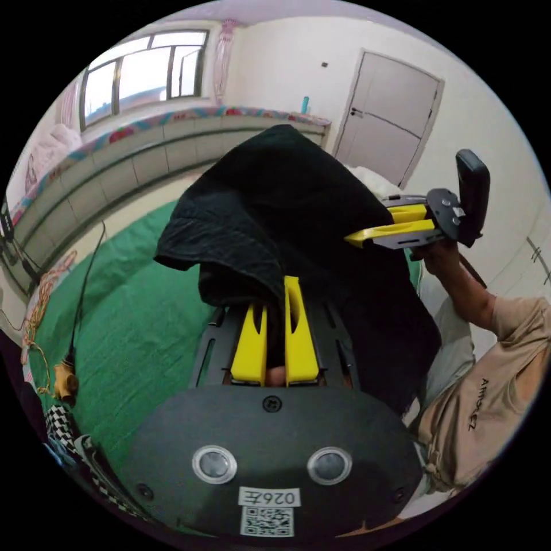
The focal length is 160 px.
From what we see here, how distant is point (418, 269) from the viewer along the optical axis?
440mm
